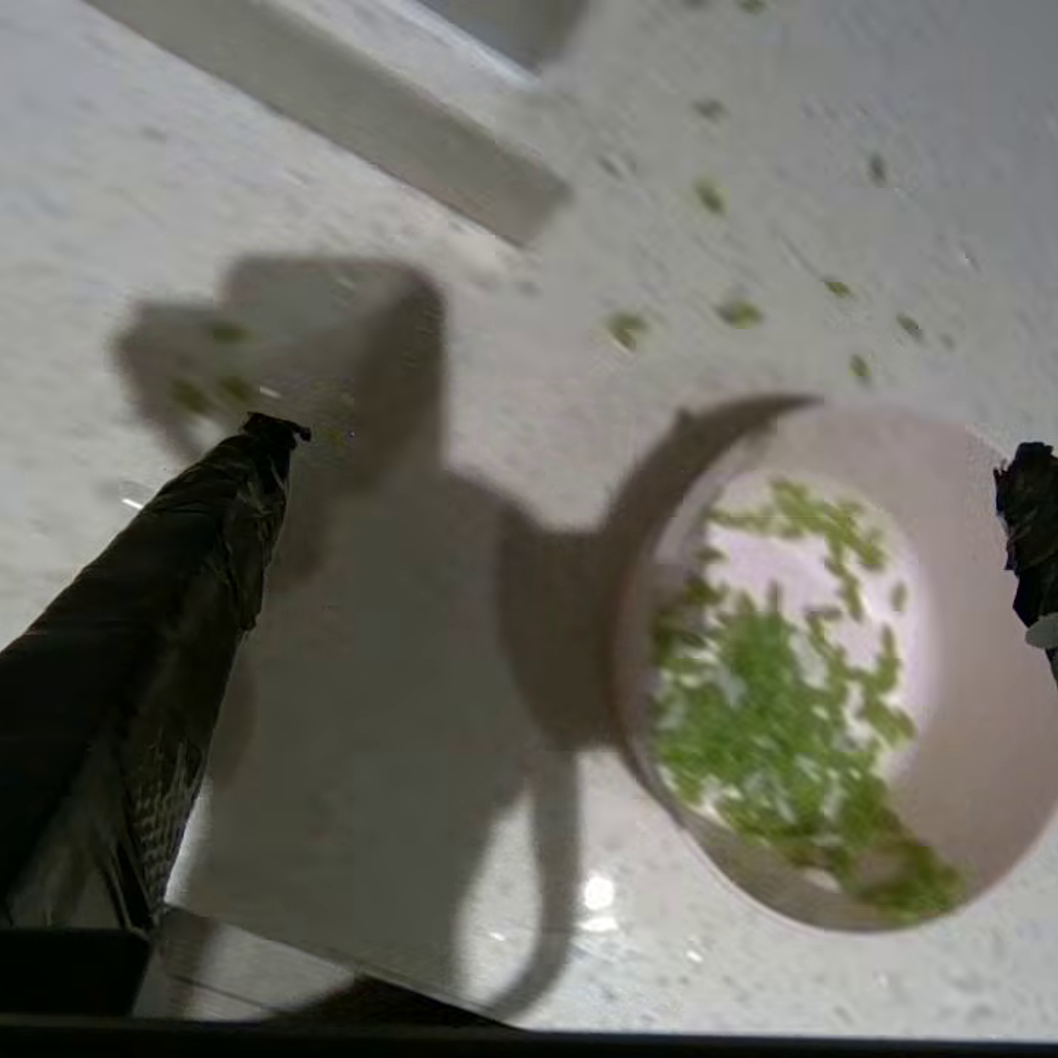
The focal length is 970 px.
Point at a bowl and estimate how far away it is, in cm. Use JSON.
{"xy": [839, 692], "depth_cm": 26.0}
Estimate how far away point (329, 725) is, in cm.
22.3
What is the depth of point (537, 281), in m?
0.245
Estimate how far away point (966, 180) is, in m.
0.293
